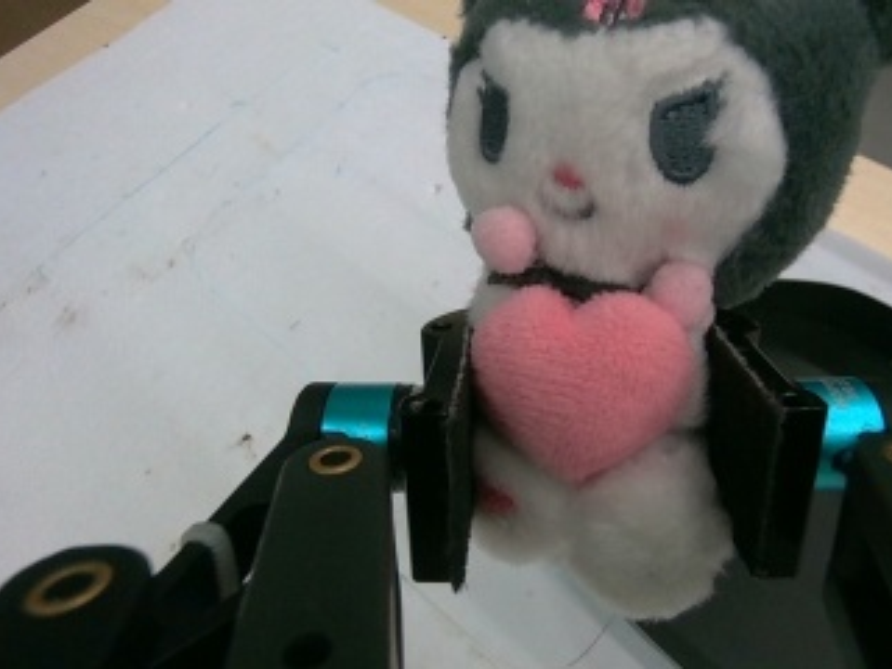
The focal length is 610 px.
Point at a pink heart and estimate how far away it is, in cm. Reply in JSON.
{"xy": [581, 383], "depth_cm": 8.0}
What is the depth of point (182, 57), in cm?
39.2
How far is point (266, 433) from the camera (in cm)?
26.5
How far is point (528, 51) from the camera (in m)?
0.077
